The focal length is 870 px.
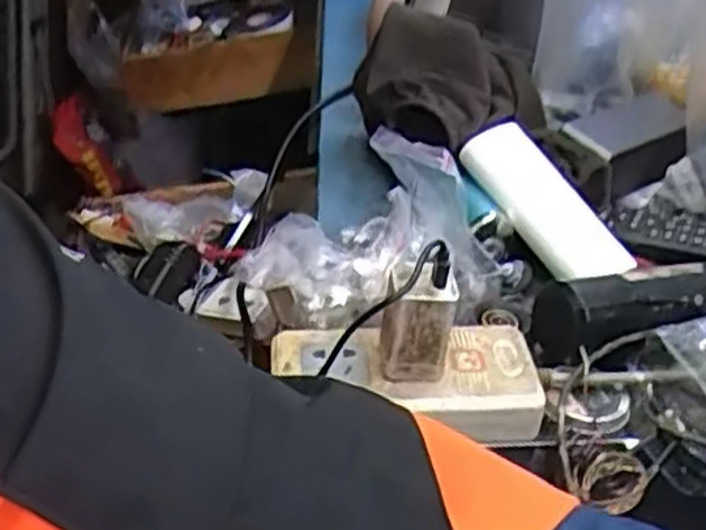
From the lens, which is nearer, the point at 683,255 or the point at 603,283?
the point at 603,283

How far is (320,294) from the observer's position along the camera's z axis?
0.547 m

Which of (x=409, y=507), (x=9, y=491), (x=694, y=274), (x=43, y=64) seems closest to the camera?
(x=9, y=491)

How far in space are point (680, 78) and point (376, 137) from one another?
0.242 meters

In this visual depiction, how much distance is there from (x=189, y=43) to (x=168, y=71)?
8.2 cm

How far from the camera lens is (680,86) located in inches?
25.40

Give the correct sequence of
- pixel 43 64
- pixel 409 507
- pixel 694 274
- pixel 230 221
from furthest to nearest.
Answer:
pixel 43 64 > pixel 230 221 > pixel 694 274 > pixel 409 507

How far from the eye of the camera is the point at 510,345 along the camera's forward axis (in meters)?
0.515

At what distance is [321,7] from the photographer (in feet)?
3.319

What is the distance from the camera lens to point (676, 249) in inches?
24.84

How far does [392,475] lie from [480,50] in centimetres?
43.5

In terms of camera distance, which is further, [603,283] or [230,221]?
[230,221]

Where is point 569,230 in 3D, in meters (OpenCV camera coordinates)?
(0.148, -0.024, 0.604)

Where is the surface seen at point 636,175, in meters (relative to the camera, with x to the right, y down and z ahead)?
(0.213, -0.067, 0.665)

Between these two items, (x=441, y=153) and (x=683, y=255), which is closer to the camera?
(x=441, y=153)

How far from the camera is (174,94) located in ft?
4.441

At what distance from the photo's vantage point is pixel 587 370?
0.513 meters

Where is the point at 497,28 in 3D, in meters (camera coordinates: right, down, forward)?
(0.100, -0.163, 0.606)

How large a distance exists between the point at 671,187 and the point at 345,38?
40.0 cm

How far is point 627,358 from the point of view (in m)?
0.520

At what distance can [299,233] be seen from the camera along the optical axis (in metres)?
0.544

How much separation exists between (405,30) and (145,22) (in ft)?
2.917

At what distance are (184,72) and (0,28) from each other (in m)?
0.628
